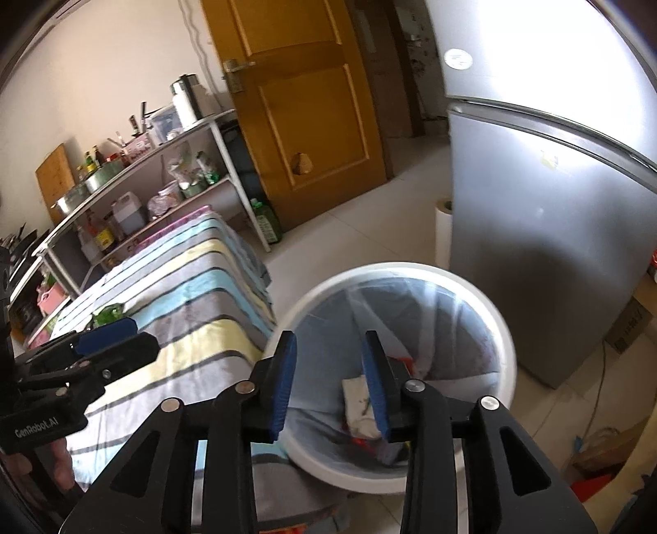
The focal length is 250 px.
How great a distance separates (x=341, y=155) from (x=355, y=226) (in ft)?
1.41

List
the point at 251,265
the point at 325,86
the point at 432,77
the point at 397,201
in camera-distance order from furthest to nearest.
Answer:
the point at 432,77 > the point at 397,201 > the point at 325,86 > the point at 251,265

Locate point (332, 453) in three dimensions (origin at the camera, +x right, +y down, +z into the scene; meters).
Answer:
(0.006, 0.200, 0.236)

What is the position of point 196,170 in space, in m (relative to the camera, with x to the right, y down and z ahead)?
(-0.680, -0.555, 1.112)

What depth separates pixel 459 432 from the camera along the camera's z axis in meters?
0.06

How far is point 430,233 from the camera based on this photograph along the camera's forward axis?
3.526ft

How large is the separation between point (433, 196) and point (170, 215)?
1474 mm

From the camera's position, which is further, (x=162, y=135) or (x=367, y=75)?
(x=367, y=75)

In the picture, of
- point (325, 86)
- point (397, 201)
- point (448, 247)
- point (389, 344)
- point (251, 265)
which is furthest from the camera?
point (397, 201)

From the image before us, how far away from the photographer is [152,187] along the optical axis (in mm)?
1132

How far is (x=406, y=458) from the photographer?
0.26 meters

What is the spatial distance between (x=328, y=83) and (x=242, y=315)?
1279 millimetres

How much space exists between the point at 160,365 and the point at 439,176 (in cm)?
177.3

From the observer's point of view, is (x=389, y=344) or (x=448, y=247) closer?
(x=389, y=344)

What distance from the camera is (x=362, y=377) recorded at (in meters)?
0.32

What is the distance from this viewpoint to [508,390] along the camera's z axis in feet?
0.49

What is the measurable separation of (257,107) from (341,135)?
1.618ft

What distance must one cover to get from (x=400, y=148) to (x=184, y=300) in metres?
2.36

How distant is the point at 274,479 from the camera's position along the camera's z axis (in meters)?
0.12

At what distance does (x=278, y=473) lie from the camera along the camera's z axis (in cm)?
13.0

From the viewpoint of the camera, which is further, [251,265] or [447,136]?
[447,136]

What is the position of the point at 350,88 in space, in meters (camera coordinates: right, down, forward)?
(0.126, -1.021, 1.090)

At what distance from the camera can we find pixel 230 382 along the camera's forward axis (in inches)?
7.24
